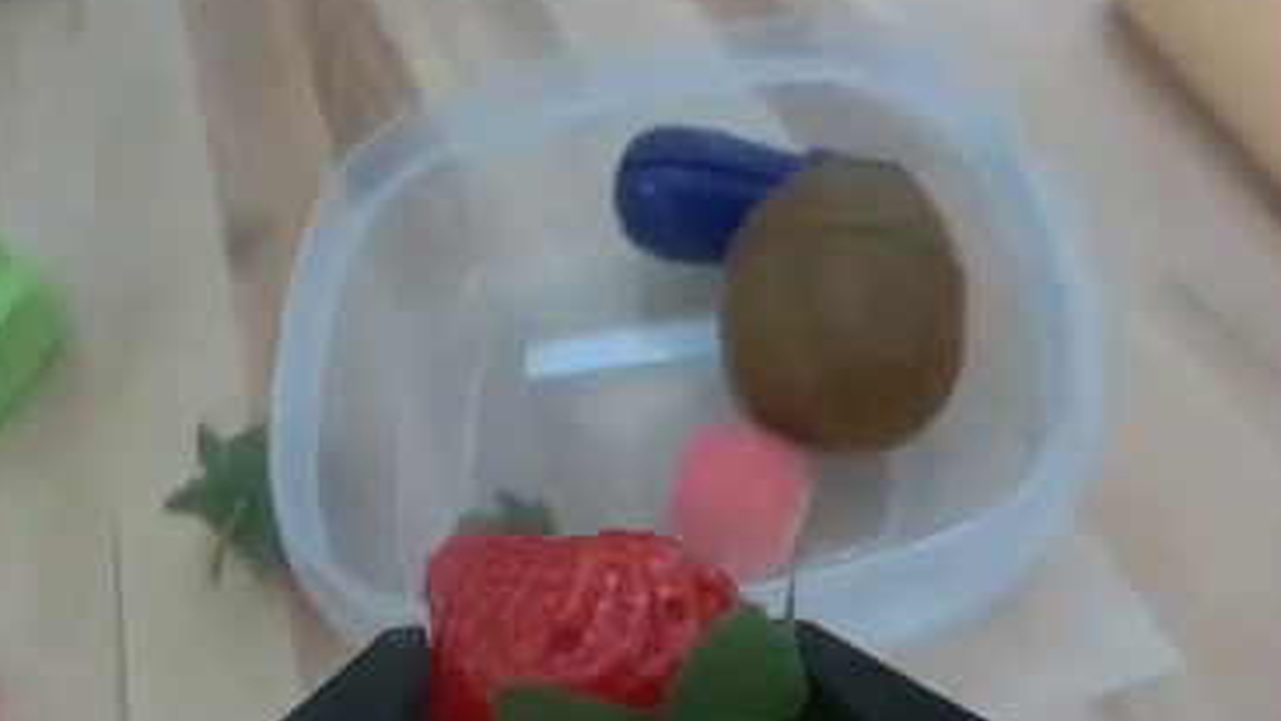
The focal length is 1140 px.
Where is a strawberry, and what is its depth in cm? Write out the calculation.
Pixel: (575, 610)
Endpoints: (432, 663), (680, 663)
Size in pixels = 680 - 432 = 248 px
True size ≈ 2.1 cm
Distance from the camera = focal length × true size / size in pixels = 1140 × 2.1 / 248 = 9.7 cm
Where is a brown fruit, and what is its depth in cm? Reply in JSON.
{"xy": [841, 302], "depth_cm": 22.9}
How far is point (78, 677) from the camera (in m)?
0.288
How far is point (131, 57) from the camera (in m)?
0.466
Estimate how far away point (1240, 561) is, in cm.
22.8
